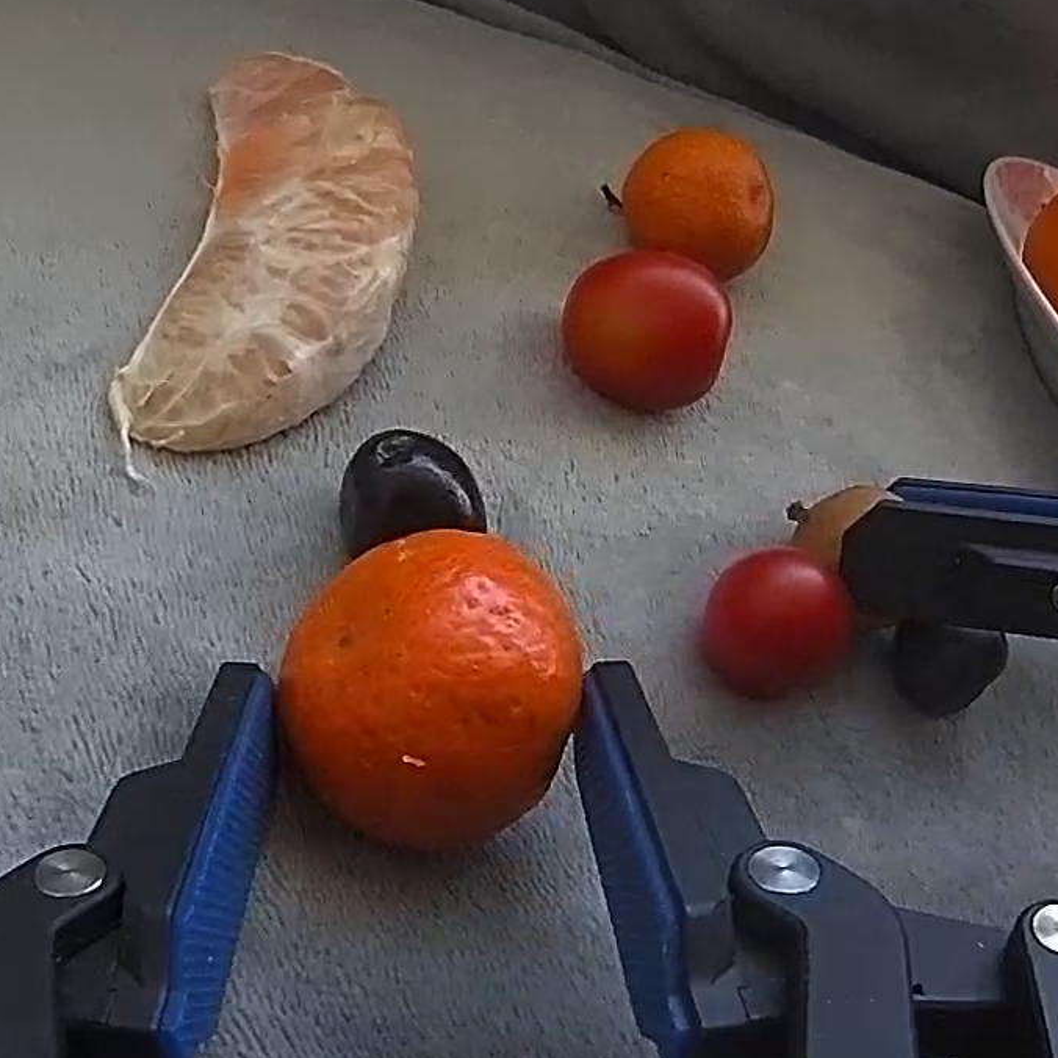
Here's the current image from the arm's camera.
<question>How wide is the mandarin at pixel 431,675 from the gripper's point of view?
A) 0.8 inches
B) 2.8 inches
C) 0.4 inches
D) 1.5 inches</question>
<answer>D)</answer>
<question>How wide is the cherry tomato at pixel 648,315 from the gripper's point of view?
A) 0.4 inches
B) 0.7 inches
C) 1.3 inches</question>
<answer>C)</answer>
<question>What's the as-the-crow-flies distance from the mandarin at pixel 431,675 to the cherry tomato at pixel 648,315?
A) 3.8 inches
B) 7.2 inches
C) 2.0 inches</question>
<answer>A)</answer>
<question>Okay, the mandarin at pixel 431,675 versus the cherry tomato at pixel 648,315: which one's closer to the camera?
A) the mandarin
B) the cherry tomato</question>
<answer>A)</answer>
